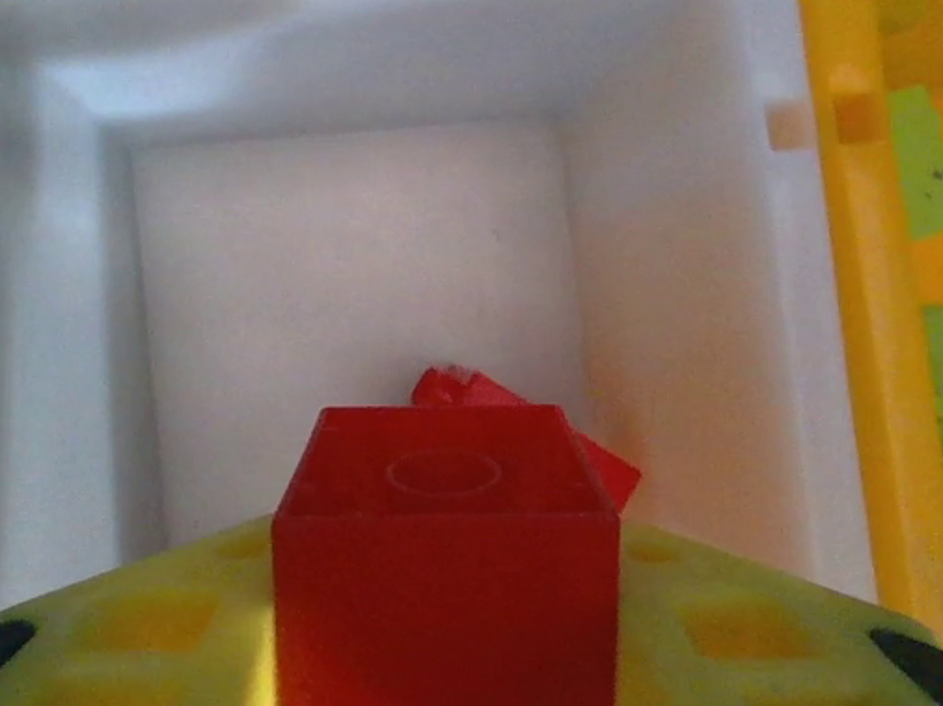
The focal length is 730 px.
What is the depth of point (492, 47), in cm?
12.3
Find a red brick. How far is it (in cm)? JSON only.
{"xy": [444, 565], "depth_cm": 6.8}
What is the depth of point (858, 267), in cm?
9.8
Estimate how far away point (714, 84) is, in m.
0.104
